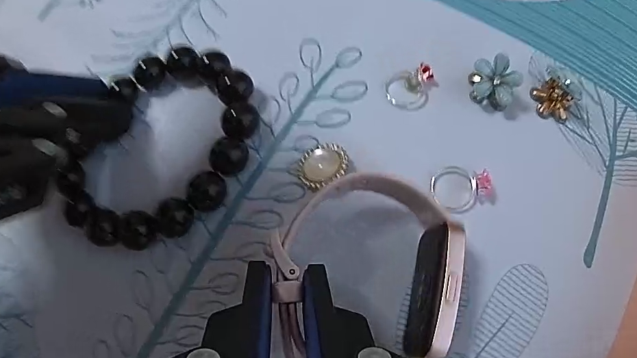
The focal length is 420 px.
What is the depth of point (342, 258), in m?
0.14
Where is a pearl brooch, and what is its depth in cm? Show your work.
Location: (323, 168)
Endpoints: (299, 178), (344, 152)
Apparent span = sqrt((344 - 299)**2 + (178 - 152)**2) = 52 px
Physical span ~ 2.0 cm
Distance from the camera = focal length * physical span / apparent span = 420 * 2.0 / 52 = 16.2 cm
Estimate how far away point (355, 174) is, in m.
0.14
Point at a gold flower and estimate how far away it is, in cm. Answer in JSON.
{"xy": [551, 96], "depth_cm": 15.1}
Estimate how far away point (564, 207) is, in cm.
13.8
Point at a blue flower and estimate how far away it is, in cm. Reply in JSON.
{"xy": [494, 83], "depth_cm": 15.5}
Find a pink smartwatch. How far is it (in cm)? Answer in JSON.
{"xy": [436, 288], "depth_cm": 11.3}
